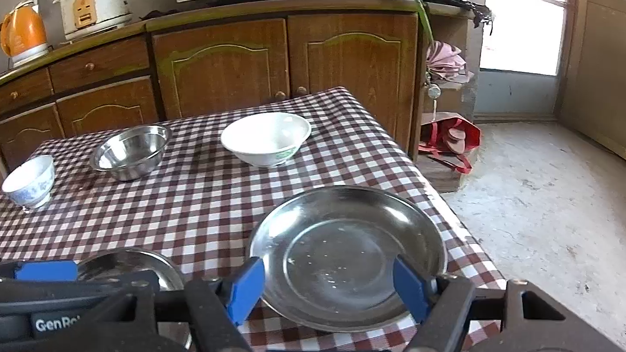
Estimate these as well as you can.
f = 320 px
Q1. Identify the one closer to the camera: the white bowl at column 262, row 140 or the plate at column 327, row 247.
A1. The plate.

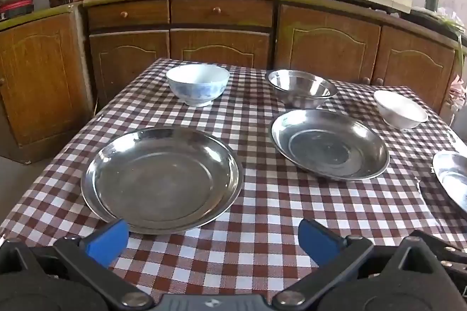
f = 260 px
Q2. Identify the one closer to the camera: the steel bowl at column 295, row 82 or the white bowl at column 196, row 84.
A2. The white bowl.

